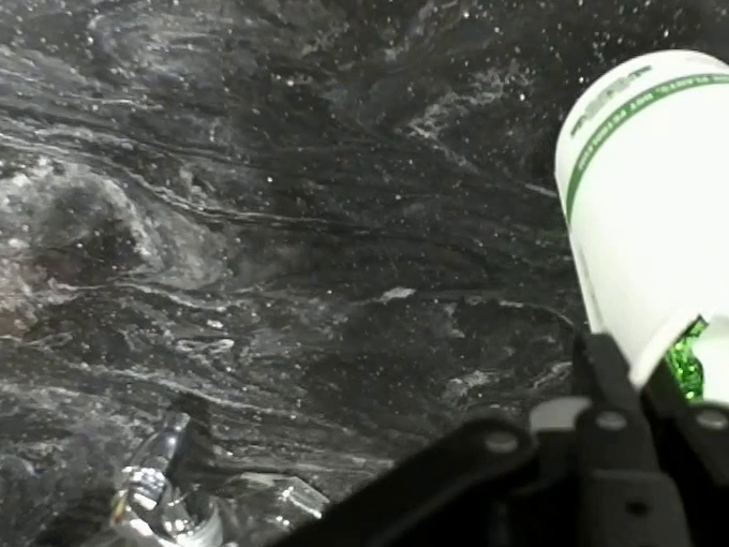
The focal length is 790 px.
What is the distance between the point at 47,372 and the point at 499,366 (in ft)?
0.812

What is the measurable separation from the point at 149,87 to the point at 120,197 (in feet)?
0.193

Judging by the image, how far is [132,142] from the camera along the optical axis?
359 millimetres

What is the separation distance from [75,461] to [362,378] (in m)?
0.200

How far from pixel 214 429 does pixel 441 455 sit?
1.131ft

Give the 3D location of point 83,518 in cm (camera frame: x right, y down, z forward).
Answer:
(-17.4, 15.4, 51.6)

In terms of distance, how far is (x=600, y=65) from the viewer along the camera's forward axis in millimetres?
285

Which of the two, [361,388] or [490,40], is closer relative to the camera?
[490,40]

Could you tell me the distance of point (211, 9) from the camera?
12.48 inches

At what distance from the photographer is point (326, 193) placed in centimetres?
34.6

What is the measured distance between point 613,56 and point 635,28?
1.2 centimetres

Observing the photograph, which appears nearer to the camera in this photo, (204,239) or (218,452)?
(204,239)

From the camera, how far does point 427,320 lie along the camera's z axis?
14.43 inches

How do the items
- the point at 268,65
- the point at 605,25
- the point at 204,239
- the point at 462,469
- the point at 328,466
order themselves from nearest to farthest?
the point at 462,469 → the point at 605,25 → the point at 268,65 → the point at 204,239 → the point at 328,466

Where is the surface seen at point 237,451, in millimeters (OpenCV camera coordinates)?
(-69, 99, 447)

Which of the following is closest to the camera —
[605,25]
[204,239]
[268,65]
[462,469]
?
[462,469]

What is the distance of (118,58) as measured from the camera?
1.113ft

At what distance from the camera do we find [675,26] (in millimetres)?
271

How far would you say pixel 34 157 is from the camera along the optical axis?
37.7 cm

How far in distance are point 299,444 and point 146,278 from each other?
119 mm

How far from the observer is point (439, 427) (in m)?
0.400

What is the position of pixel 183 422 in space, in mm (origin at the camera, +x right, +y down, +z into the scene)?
(-97, 82, 446)

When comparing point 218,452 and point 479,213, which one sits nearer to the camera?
point 479,213
